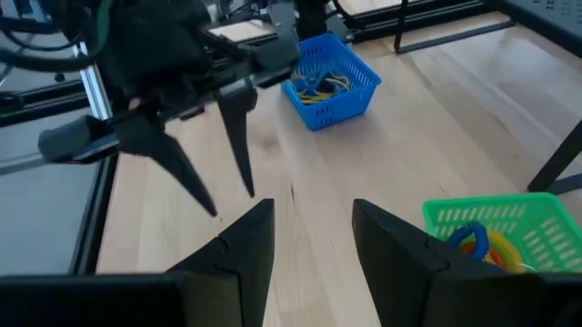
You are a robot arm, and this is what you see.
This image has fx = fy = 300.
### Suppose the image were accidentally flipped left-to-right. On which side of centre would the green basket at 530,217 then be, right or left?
left

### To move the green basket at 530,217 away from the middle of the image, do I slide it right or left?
right

